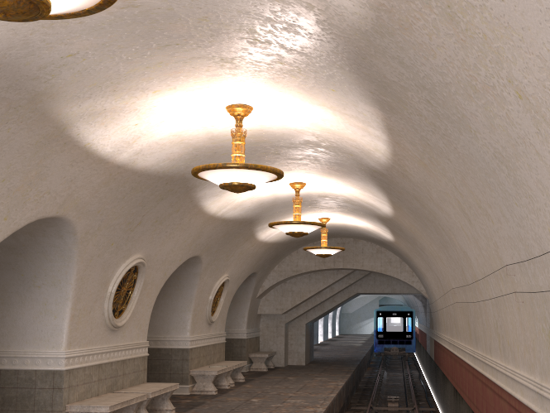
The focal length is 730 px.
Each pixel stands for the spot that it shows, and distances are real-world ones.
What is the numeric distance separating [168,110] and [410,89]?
342cm

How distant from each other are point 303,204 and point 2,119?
9.34 metres

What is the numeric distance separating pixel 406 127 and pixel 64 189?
4066 mm

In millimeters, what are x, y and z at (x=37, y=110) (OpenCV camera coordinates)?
(-2116, -856, 6778)

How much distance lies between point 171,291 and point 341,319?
4445cm

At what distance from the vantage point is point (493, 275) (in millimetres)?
7236

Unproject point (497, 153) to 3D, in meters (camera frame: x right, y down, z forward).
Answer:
(1.43, -0.34, 4.64)

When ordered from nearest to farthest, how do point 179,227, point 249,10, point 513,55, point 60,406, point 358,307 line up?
point 513,55 → point 249,10 → point 60,406 → point 179,227 → point 358,307

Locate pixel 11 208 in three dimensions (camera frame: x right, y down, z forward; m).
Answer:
(-2.70, 0.02, 7.77)

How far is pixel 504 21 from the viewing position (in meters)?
3.14

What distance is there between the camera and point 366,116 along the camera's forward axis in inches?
278

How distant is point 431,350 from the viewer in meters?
24.0

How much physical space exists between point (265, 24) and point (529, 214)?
243cm

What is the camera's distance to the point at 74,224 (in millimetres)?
9255

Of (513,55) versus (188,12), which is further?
(188,12)

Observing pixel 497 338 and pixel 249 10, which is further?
pixel 497 338

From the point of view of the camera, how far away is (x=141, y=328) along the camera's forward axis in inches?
508

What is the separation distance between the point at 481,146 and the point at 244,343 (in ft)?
57.6

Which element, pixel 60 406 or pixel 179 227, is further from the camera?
pixel 179 227

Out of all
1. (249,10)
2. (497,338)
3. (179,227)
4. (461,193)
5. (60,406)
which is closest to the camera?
(249,10)

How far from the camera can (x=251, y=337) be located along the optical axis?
22.4 meters

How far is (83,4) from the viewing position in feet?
11.8

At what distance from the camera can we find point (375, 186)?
11.1 meters
